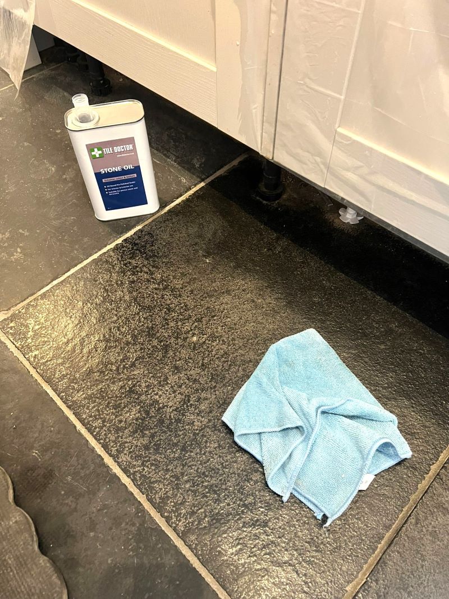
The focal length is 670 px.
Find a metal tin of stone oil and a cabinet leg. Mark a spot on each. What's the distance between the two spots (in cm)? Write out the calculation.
Metal tin of stone oil: at (114, 158), depth ≈ 111.9 cm
Cabinet leg: at (270, 182), depth ≈ 124.0 cm
Offset across the image ≈ 27.3 cm
Depth offset = 124.0 - 111.9 = 12.1 cm
Total distance = √(offset across the image² + depth offset²) = √(27.3² + 12.1²) = 29.9 cm
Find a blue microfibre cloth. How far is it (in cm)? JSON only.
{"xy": [314, 426], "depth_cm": 93.5}
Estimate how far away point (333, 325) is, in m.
1.078
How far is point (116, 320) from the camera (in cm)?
108.9
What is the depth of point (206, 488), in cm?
93.1
